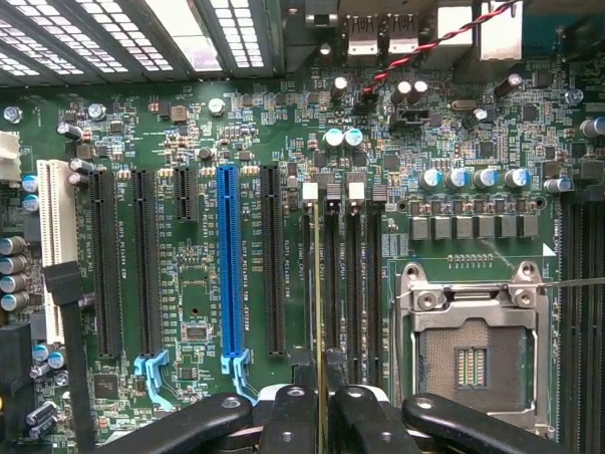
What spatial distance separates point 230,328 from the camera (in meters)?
0.19

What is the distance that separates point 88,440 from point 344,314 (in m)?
0.14

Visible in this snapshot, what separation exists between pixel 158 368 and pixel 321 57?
0.541 feet

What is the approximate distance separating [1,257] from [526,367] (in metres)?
0.26

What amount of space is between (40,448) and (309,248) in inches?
6.66

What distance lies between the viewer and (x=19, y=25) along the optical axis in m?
0.13

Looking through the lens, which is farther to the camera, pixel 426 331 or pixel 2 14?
pixel 426 331

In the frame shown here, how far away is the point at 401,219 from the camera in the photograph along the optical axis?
0.19 metres

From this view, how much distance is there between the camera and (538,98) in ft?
0.63

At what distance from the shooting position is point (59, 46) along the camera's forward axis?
0.15 meters

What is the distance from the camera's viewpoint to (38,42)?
145 millimetres

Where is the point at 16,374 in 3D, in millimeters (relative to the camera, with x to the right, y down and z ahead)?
(-134, 69, 179)

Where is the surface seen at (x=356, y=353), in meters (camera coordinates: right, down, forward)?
(0.026, 0.061, 0.191)

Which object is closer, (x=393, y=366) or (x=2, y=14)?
(x=2, y=14)

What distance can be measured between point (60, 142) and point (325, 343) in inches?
6.39

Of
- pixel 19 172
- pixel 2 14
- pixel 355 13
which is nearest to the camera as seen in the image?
pixel 2 14

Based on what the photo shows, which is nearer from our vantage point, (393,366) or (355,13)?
(355,13)

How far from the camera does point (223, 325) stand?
18.6 cm

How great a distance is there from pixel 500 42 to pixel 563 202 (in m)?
0.08

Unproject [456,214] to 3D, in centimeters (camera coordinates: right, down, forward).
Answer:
(7.4, -0.6, 19.1)

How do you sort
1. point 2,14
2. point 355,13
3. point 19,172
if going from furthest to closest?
point 19,172 → point 355,13 → point 2,14

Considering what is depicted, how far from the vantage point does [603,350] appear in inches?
7.61

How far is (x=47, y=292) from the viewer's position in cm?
17.8
